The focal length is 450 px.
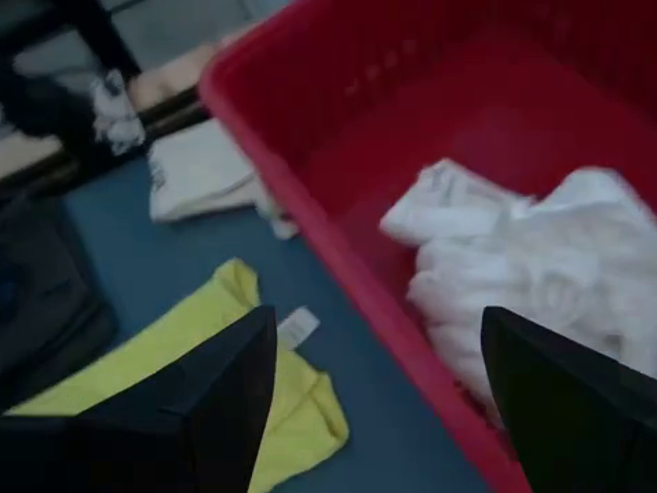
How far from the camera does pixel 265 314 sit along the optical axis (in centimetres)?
10.0

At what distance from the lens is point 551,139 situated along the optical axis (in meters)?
0.551

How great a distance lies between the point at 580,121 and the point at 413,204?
0.850 ft

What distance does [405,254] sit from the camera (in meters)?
0.533

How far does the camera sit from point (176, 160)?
0.678 meters

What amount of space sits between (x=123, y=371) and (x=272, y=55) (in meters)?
0.413

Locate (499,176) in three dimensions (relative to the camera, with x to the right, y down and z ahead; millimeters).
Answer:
(210, -85, 546)

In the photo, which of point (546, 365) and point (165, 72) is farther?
point (165, 72)

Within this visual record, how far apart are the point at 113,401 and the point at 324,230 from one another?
0.289 m

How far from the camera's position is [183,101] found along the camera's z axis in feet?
2.436

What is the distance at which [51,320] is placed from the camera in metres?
0.567

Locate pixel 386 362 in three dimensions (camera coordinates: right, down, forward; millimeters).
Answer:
(67, 133, 512)

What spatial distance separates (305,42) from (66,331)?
45.9 centimetres

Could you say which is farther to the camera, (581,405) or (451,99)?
(451,99)

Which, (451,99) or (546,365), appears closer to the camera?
(546,365)

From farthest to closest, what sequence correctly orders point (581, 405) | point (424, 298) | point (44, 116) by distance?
point (44, 116)
point (424, 298)
point (581, 405)

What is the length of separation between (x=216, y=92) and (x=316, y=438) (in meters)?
0.376

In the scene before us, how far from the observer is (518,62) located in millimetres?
610

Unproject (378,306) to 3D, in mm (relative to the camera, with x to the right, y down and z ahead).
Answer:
(35, 42, 314)

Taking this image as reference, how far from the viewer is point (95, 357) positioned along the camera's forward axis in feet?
1.864

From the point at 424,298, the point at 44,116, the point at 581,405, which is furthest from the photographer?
the point at 44,116

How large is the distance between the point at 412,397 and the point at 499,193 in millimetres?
240

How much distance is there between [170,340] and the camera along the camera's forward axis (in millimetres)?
561
